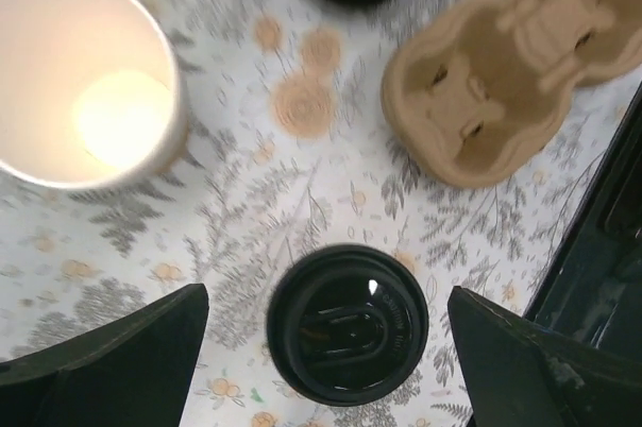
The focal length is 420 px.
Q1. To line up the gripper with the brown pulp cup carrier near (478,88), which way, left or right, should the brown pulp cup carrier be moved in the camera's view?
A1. Left

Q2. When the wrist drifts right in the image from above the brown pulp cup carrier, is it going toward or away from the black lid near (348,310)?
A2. Away from

